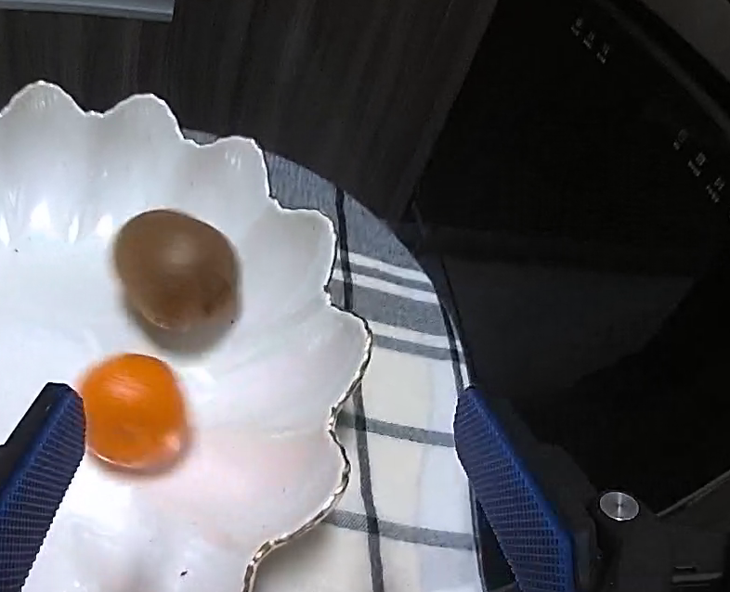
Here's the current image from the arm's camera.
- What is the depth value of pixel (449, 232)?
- 81.1 centimeters or so.
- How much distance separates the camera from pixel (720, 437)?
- 35.3 centimeters, roughly.
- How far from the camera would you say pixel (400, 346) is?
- The depth is 32.7 centimeters.
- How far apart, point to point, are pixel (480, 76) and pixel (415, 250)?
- About 30.5 centimeters apart.
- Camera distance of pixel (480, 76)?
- The depth is 71.6 centimeters.
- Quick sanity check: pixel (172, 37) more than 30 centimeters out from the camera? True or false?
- true
